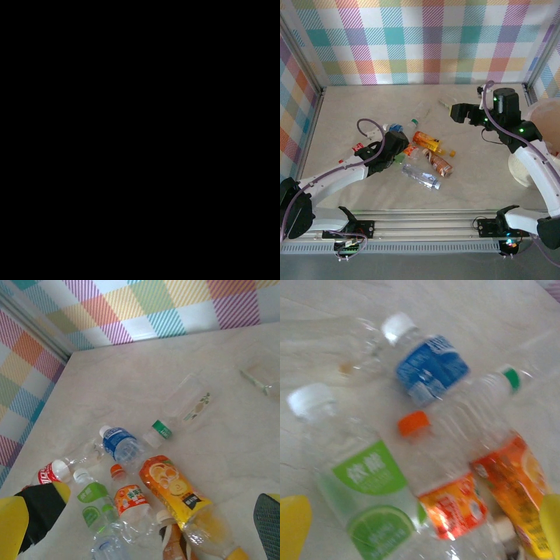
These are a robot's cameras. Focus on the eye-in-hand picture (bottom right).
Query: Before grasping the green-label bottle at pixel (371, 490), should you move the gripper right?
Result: no
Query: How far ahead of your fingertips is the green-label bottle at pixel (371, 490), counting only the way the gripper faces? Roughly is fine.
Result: 5 centimetres
